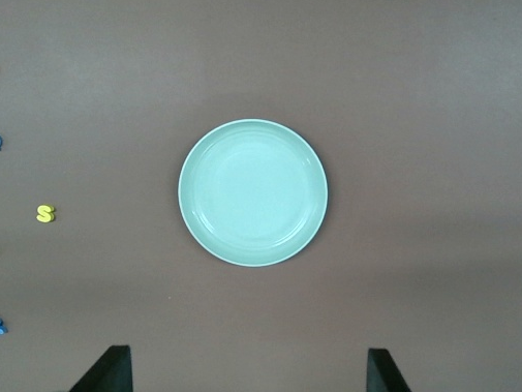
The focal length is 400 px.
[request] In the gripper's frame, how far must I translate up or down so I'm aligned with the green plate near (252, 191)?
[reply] 4.2 centimetres up
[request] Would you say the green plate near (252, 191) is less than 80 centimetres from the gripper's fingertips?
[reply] yes
